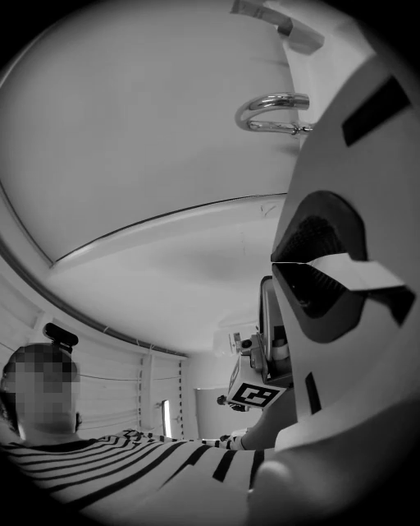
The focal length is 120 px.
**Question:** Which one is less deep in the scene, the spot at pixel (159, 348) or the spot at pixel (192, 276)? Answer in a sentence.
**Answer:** From the camera's viewpoint, the closer of the spot at pixel (159, 348) and the spot at pixel (192, 276) is the spot at pixel (192, 276).

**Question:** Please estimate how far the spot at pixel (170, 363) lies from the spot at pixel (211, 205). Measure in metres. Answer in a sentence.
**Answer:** The actual distance between the spot at pixel (170, 363) and the spot at pixel (211, 205) is close to 3.738 m.

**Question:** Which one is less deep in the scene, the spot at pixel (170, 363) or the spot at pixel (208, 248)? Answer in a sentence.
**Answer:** Looking at the spot at pixel (170, 363) and the spot at pixel (208, 248), the camera sits closer to the spot at pixel (208, 248).

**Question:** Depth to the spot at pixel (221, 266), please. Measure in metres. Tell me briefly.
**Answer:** The spot at pixel (221, 266) sits 0.521 m from the camera.

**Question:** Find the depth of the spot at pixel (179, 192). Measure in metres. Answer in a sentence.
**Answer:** Seen from the camera, the spot at pixel (179, 192) lies at a depth of 0.438 m.

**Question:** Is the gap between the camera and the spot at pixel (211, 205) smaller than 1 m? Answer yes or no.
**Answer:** Yes

